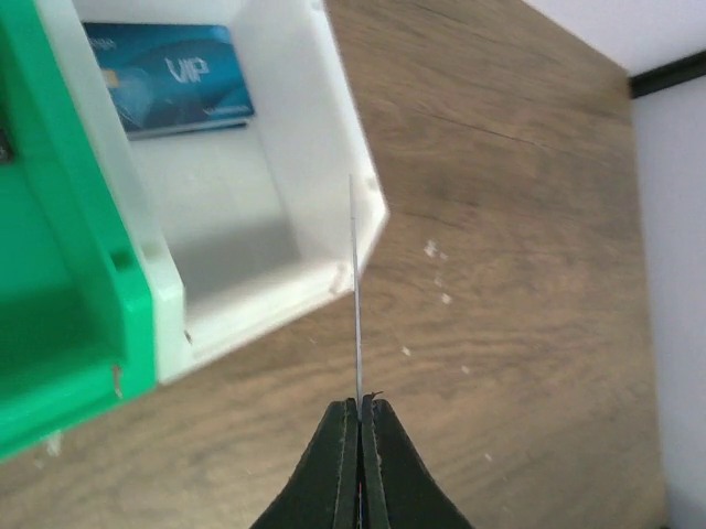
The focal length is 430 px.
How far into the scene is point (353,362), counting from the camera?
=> 301 mm
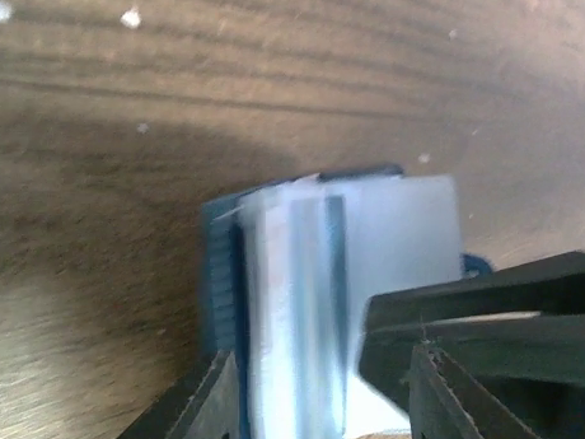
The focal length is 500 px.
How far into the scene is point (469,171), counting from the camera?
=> 285 mm
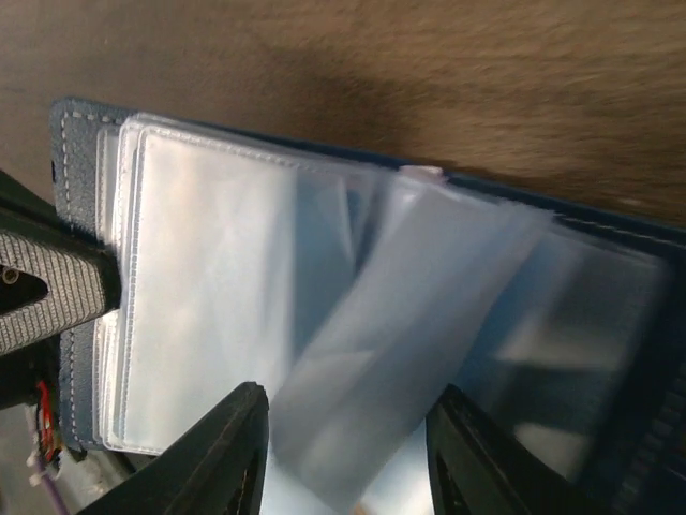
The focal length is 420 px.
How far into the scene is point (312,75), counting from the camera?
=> 131 mm
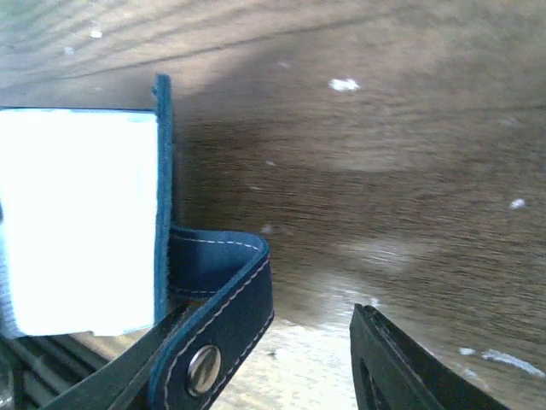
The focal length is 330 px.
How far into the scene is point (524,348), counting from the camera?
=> 89 mm
